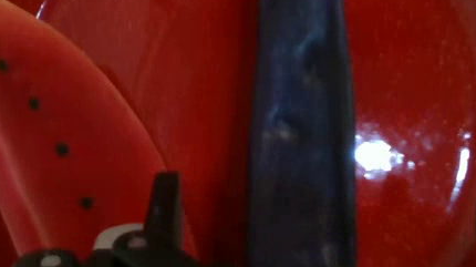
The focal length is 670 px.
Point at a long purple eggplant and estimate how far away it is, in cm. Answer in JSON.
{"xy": [302, 172], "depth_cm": 22.1}
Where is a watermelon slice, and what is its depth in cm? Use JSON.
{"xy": [71, 161], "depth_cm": 20.8}
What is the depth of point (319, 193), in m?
0.218
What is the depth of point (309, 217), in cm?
21.6
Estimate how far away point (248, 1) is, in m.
0.269
